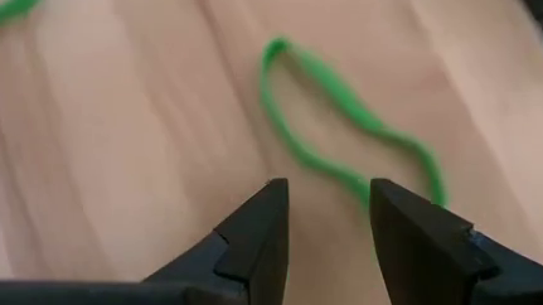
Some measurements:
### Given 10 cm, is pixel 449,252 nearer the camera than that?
yes

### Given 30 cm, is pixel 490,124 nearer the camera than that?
yes

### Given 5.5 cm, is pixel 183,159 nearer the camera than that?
no

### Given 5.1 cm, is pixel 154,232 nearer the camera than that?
no

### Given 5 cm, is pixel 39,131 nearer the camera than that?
no

